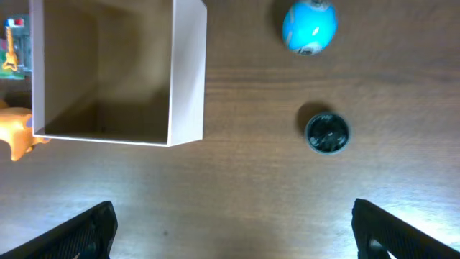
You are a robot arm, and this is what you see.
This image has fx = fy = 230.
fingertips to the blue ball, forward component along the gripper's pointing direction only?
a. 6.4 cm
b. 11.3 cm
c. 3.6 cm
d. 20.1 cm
d
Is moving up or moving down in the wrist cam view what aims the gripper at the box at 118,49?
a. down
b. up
b
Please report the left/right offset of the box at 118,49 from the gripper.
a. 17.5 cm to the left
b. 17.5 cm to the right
a
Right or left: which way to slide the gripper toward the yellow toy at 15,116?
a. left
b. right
a
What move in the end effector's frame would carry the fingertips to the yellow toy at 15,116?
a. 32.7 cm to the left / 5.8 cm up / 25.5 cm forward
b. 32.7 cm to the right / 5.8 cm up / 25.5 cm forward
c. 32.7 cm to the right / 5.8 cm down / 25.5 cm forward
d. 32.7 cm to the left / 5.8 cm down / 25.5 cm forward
d
